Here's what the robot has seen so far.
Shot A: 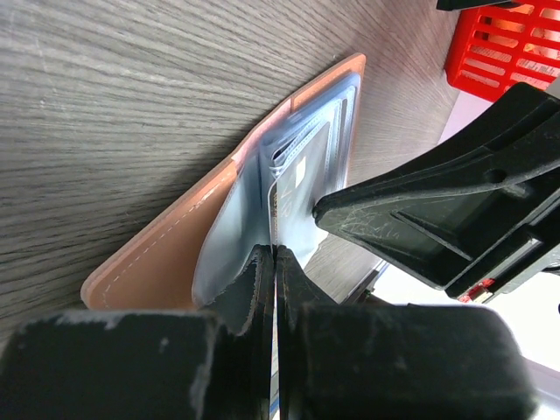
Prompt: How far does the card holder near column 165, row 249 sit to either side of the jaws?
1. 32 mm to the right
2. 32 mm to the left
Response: 2

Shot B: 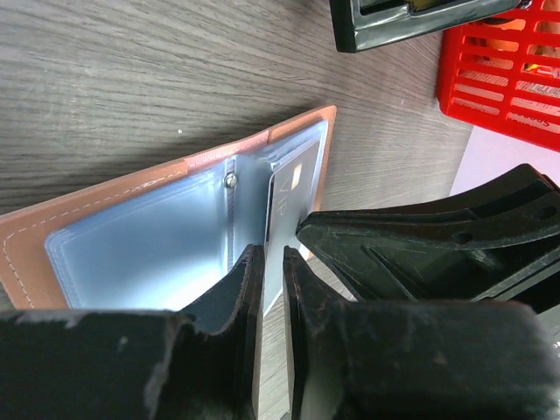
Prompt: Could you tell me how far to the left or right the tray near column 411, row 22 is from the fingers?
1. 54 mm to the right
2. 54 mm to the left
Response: 1

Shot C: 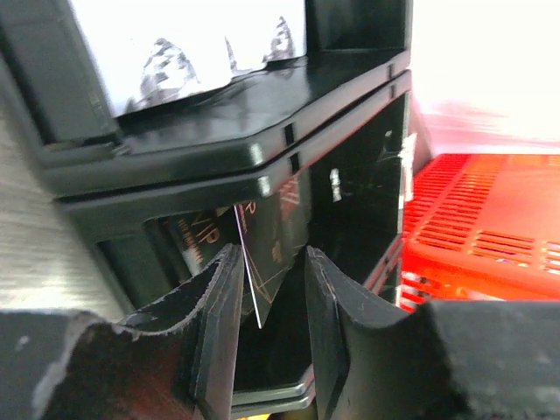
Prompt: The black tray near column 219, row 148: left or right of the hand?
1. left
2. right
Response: 1

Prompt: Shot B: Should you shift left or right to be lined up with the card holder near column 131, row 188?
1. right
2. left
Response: 2

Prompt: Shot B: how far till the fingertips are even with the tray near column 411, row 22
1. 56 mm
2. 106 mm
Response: 1

